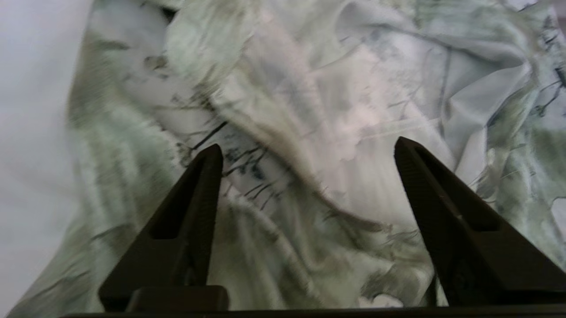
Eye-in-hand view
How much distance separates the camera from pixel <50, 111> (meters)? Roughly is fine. 0.16 meters.
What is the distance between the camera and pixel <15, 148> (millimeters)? 151 millimeters.
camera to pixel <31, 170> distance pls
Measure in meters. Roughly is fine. 0.15 meters.
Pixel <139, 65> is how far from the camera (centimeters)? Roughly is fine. 15 centimeters.
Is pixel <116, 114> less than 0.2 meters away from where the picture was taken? Yes.
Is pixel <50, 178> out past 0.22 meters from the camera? No.
